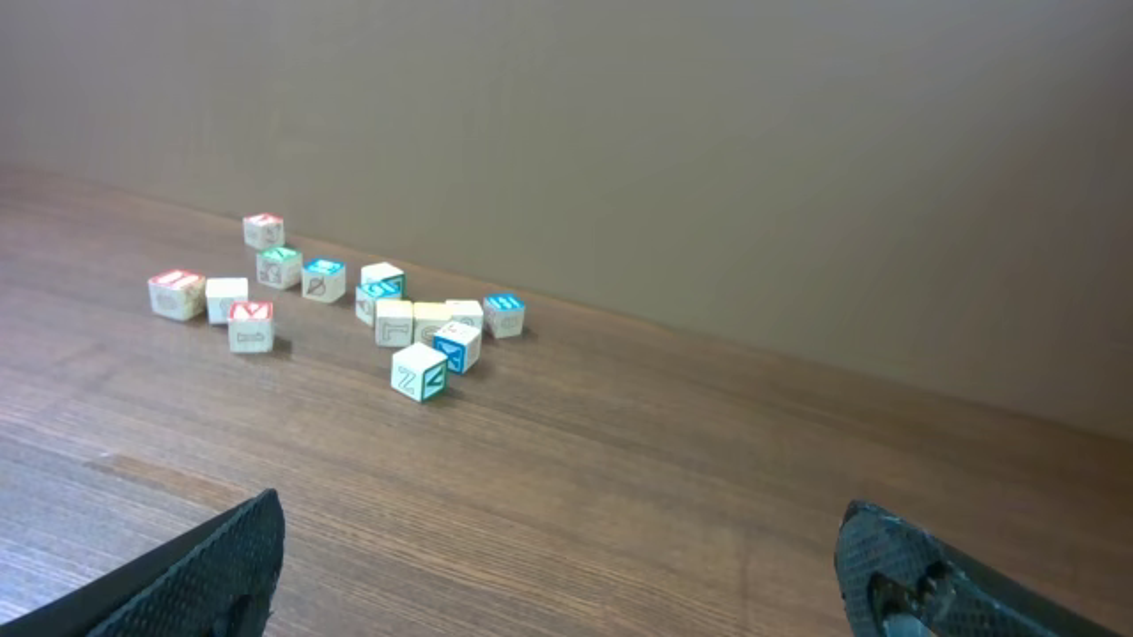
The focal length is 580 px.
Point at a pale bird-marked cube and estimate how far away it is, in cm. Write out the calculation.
Pixel: (179, 283)
Endpoints: (177, 269), (177, 319)
Size in the image = 319 - 269 = 50 px
True size ≈ 4.2 cm
Depth = focal length · true size / size in the image = 580 · 4.2 / 50 = 48.7 cm
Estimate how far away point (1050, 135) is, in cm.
49.9
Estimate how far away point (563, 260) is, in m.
0.64
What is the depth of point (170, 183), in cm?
69.9
